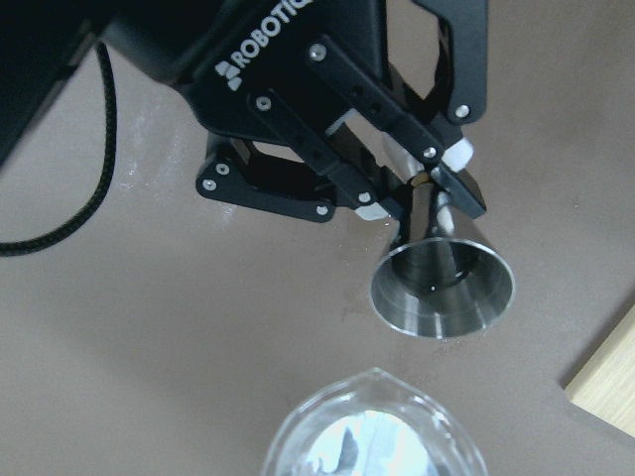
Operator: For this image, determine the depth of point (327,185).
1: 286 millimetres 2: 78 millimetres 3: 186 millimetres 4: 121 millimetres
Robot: 3
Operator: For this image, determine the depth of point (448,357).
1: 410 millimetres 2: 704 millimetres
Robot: 1
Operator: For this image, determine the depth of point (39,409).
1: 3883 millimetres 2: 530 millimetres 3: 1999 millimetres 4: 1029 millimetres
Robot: 2
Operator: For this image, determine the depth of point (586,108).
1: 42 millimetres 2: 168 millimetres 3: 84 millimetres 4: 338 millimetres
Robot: 4
